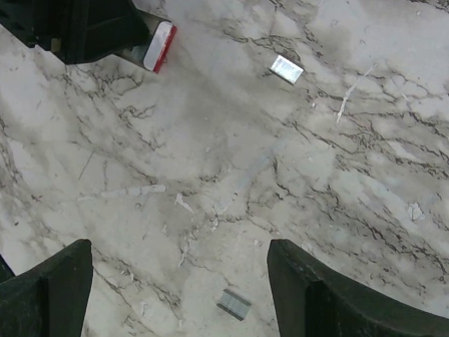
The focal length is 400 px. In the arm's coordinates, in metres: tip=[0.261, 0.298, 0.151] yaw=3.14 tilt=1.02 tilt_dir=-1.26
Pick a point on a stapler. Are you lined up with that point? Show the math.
Stapler: at (161, 47)
Spot straight below the gripper: (274, 234)
Gap right in the picture ≈ -0.080 m
Gap up in the picture ≈ 0.142 m
Picture right, in the arm's axes = (cos(yaw), sin(yaw)) = (cos(3.14), sin(3.14)) = (-1.000, 0.002)
Picture up, in the arm's axes = (-sin(yaw), cos(yaw)) = (-0.002, -1.000)
Move = gap right * picture right + gap up * picture up = -0.080 * (-1.000, 0.002) + 0.142 * (-0.002, -1.000) = (0.080, -0.142) m
Target = tip + move = (0.261, 0.298) + (0.080, -0.142) = (0.341, 0.156) m
Length of the move = sqrt(0.080^2 + (-0.142)^2) = 0.163 m
Lined up (within 0.02 m)? 0.163 >= 0.02, so no
